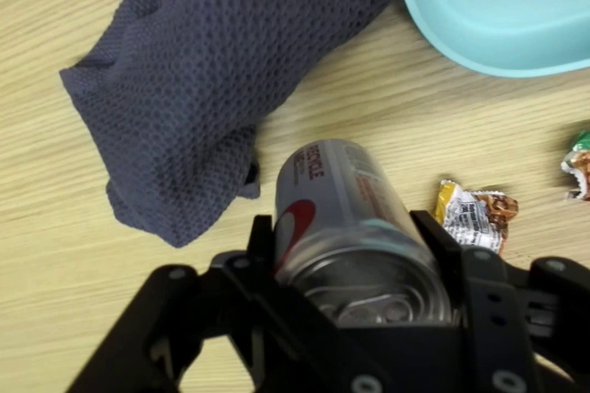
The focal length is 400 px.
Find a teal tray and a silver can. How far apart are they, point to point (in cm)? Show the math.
Teal tray: pixel (514, 39), depth ≈ 20.3 cm
Silver can: pixel (354, 257), depth ≈ 11.7 cm
Gap across the image ≈ 14.0 cm
Depth gap = 20.3 - 11.7 = 8.6 cm
Distance = √(gap across the image² + depth gap²) = √(14.0² + 8.6²) = 16.4 cm
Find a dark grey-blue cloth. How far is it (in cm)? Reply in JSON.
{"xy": [196, 63], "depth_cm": 17.5}
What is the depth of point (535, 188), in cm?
24.6
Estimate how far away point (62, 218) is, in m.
0.317
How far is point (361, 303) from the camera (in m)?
0.123
